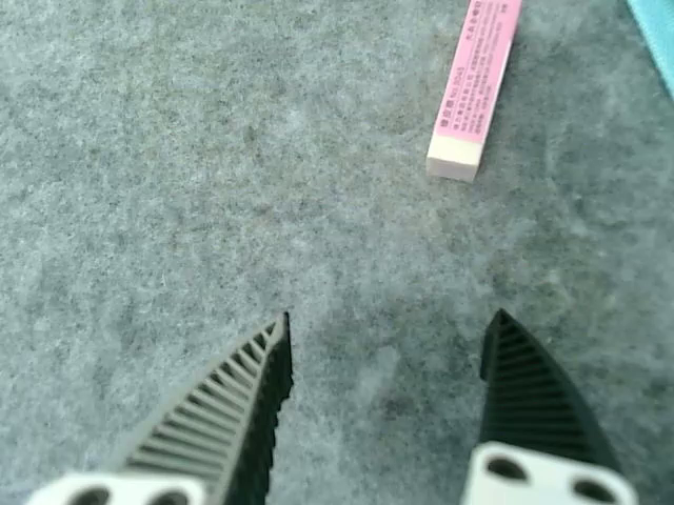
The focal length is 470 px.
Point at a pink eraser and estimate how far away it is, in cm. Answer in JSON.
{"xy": [475, 83], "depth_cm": 13.5}
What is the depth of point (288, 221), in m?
0.15
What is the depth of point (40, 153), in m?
0.18
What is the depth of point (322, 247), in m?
0.15
